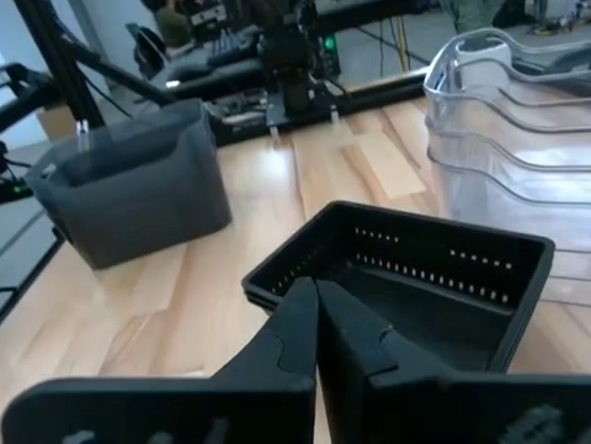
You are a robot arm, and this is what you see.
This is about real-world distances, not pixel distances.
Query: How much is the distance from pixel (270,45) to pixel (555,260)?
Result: 19.9 inches.
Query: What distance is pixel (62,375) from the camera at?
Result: 12.6 inches.
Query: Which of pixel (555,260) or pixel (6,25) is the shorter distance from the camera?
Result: Pixel (555,260).
